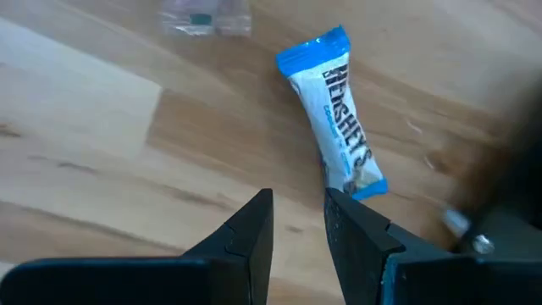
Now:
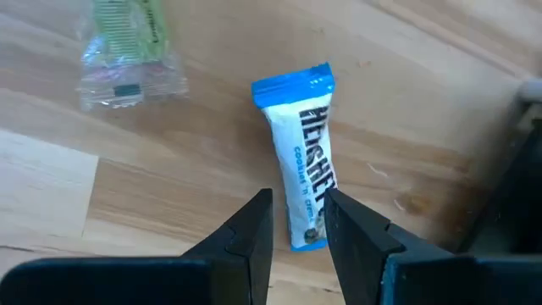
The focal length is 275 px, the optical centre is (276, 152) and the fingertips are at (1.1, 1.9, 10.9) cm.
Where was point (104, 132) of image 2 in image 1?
[169, 63]
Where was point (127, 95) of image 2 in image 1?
[200, 24]
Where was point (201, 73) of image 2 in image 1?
[265, 12]
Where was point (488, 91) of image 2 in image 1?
[528, 56]
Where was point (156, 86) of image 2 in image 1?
[224, 20]
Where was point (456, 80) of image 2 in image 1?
[496, 43]
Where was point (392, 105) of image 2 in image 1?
[432, 61]
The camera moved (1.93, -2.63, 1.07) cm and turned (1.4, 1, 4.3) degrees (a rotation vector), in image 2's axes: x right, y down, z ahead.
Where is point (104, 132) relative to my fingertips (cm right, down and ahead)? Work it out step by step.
Match in image 1: (169, 63)
Lens distortion: small
With the camera's turn undone = (169, 63) rotated by (-1.4, -1, -4.3) degrees = (158, 78)
Shift in x = 158 - 104 = 54 px
Pixels from centre = 158 - 276 = -118 px
Depth = (focal length * move right - pixels from centre * move ahead) / shift = (275 * 1.93 - (-118) * 1.07) / 54 = (530.75 - (-126.26)) / 54 = 657.01 / 54 = 12.2 cm
Right of the camera = (x - centre x) * depth / focal length = (104 - 276) * 12.2 / 275 = -7.6 cm
Down from the camera = (y - centre y) * depth / focal length = (132 - 152) * 12.2 / 275 = -0.9 cm
From the fingertips = (right, down, depth) - fingertips = (-7.6, -0.9, 12.2) - (1.1, 1.9, 10.9) = (-8.7, -2.8, 1.3) cm
Would closing now pinch that exact spot? no
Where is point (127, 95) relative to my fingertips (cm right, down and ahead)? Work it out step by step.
Match in image 1: (200, 24)
Lens distortion: small
With the camera's turn undone = (200, 24) rotated by (-1.4, -1, -4.3) degrees = (187, 38)
Shift in x = 187 - 127 = 60 px
Pixels from centre = 187 - 276 = -89 px
Depth = (focal length * move right - pixels from centre * move ahead) / shift = (275 * 1.93 - (-89) * 1.07) / 60 = (530.75 - (-95.23)) / 60 = 625.98 / 60 = 10.4 cm
Right of the camera = (x - centre x) * depth / focal length = (127 - 276) * 10.4 / 275 = -5.6 cm
Down from the camera = (y - centre y) * depth / focal length = (95 - 152) * 10.4 / 275 = -2.2 cm
From the fingertips = (right, down, depth) - fingertips = (-5.6, -2.2, 10.4) - (1.1, 1.9, 10.9) = (-6.7, -4.1, -0.5) cm
Would closing now pinch that exact spot? no
